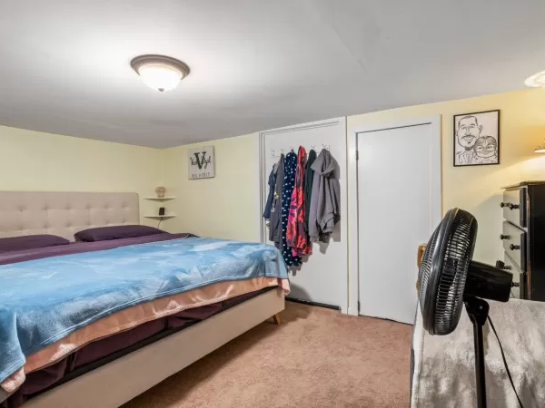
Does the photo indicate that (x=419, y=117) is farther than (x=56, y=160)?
No

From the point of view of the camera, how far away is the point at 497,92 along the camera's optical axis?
2283 mm

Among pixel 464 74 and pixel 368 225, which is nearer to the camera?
pixel 464 74

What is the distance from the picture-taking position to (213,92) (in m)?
2.18

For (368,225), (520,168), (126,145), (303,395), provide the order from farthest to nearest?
(126,145) > (368,225) > (520,168) > (303,395)

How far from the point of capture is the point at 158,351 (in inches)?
66.4

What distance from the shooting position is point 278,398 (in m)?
1.71

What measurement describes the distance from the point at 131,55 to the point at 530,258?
7.80ft

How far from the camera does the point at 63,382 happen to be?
1302 millimetres

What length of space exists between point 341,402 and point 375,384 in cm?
28

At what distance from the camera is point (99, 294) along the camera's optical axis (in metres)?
1.42

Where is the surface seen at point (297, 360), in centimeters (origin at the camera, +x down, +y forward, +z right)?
(110, 212, 18)

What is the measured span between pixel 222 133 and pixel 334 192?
1.50 metres

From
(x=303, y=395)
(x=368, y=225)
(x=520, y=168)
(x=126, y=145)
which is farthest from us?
(x=126, y=145)

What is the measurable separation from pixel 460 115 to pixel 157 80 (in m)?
2.29

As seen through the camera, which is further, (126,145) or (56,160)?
(126,145)

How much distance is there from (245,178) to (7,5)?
8.40 feet

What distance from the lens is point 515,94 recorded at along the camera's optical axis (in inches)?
88.8

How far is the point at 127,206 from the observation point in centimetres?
384

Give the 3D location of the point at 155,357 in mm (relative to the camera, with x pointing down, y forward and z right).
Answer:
(850, 1671, -644)

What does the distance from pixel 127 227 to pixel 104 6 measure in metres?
2.64

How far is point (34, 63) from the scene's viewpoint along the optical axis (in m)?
1.67

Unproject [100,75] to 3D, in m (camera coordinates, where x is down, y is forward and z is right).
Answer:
(-0.79, 1.85, -1.05)
